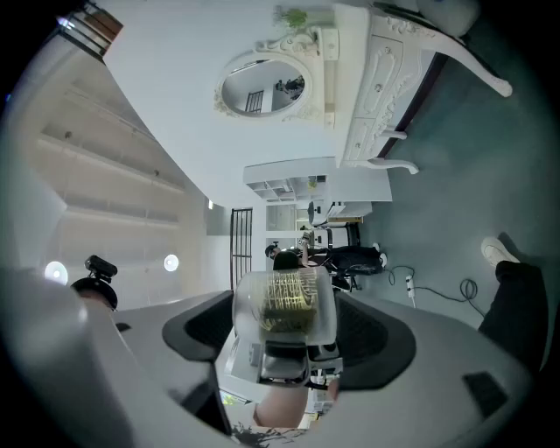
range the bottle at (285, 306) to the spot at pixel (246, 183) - 1.86 metres.
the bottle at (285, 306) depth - 0.09 metres.
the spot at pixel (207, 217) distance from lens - 4.56 metres.
